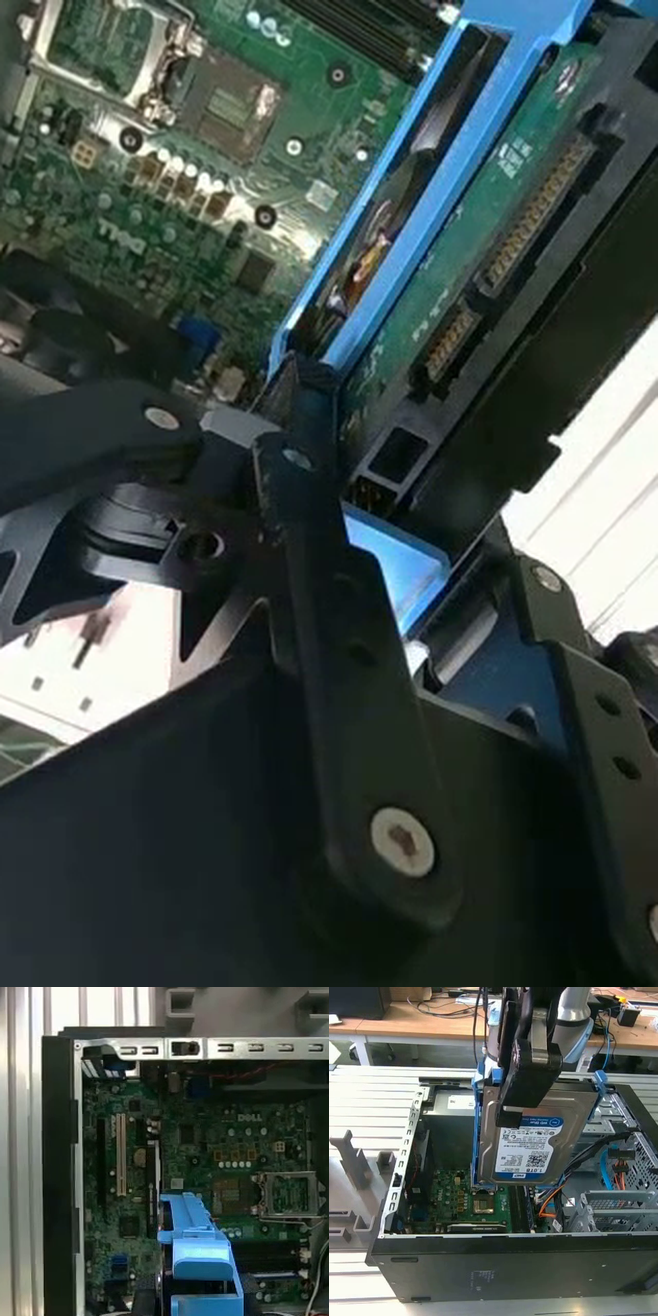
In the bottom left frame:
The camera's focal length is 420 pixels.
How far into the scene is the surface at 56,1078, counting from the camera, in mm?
The depth is 283 millimeters.

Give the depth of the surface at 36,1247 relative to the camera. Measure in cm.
45.7 centimeters from the camera.

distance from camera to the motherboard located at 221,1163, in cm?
It's 43.8 centimeters away.

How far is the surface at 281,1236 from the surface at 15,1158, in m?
It comes to 0.303 meters.

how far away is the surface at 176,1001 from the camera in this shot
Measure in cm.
42.9 centimeters or so.

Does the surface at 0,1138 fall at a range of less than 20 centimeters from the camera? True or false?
False.

